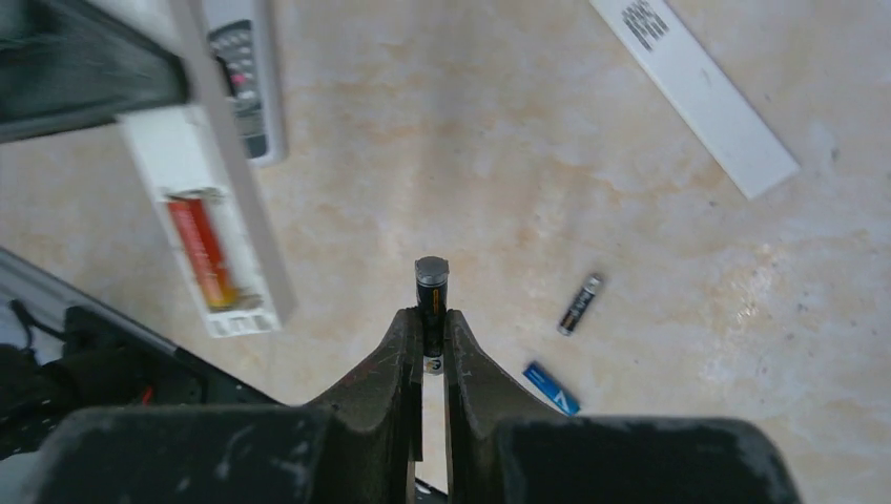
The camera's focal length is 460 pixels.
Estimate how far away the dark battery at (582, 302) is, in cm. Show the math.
Physical span ≈ 4.4 cm
Edge pixels: (562, 334), (599, 275)
Span in the image = √((599 − 562)² + (334 − 275)²) = 70 px
Distance from the camera = focal length × physical span / span in the image = 460 × 4.4 / 70 = 28.9 cm
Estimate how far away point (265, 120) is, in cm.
34.3
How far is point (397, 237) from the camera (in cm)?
33.4
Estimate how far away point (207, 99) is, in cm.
14.7
